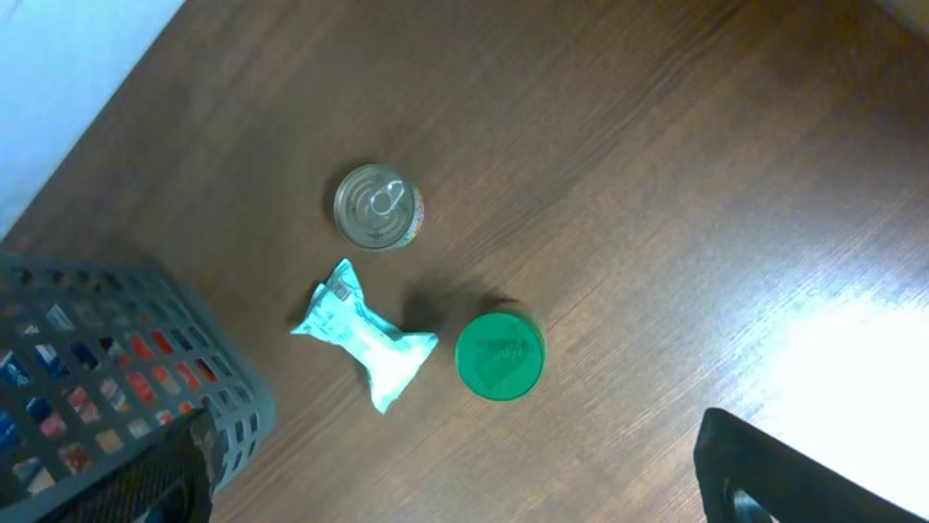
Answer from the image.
How far across, left or right, is the green-lidded jar seen at 501,340 from the jaws? Tell me briefly.
Approximately 2.9 cm right.
How far away from the viewer does the green-lidded jar seen at 501,340 sit? Tell me briefly.
Roughly 34.5 cm from the viewpoint.
